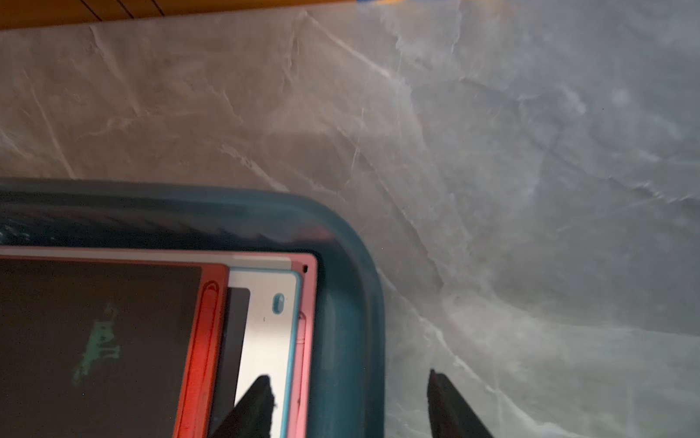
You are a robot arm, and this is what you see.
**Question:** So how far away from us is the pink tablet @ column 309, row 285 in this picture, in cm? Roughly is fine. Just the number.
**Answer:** 17

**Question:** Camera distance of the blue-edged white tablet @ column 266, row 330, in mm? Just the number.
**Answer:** 164

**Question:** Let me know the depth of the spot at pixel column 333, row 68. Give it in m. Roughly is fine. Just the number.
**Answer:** 0.24

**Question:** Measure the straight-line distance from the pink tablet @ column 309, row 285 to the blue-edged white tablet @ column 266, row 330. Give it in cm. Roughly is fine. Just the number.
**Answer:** 3

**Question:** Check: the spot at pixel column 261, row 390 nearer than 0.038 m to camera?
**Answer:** No.

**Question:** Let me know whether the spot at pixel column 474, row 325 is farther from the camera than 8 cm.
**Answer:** Yes.

